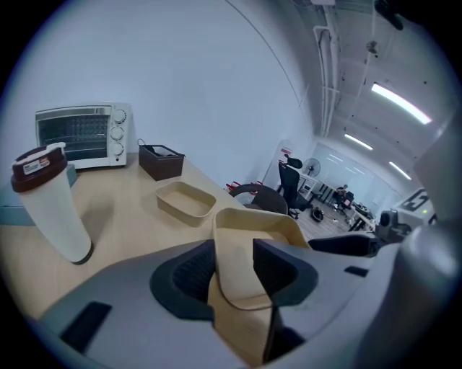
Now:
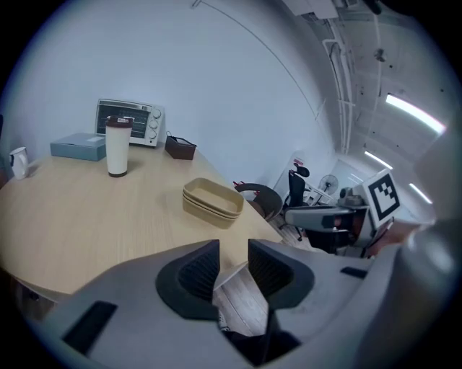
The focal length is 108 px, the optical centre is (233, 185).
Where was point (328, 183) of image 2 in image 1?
[311, 167]
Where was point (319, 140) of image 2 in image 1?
[301, 126]
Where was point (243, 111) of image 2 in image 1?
[231, 101]
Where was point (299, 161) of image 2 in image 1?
[287, 151]
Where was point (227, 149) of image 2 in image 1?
[215, 148]
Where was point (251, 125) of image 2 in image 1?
[240, 117]
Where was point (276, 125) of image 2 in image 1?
[264, 115]
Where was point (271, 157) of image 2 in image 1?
[260, 150]
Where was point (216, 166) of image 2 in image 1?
[204, 169]
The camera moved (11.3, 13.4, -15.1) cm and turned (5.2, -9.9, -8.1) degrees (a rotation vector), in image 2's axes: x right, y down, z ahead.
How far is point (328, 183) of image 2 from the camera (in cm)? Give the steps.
Same point in image 1: (311, 167)
Lens distortion: too large to triangulate
Estimated depth: about 291.6 cm
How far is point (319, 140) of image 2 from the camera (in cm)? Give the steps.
Same point in image 1: (301, 126)
Lens distortion: too large to triangulate
Estimated depth: about 212.6 cm
